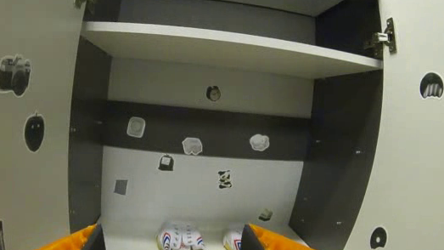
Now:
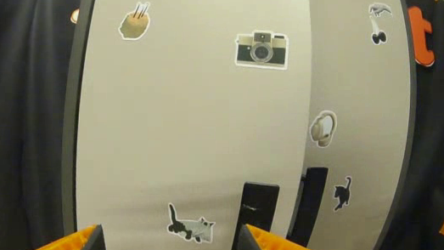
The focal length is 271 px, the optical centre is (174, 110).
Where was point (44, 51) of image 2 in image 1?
hidden
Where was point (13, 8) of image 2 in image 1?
hidden
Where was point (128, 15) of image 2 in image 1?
moved
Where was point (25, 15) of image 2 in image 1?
hidden
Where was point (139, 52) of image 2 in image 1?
moved
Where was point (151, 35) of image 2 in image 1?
moved
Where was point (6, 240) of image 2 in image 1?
hidden
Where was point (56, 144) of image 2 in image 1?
hidden
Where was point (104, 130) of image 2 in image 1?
moved
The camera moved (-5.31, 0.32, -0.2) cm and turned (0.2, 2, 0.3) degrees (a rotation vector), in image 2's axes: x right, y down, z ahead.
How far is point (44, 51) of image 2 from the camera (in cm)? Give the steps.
Same point in image 1: hidden, so can't triangulate
Depth ≈ 84.9 cm
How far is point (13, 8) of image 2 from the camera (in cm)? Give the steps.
Same point in image 1: hidden, so can't triangulate
Depth ≈ 72.0 cm
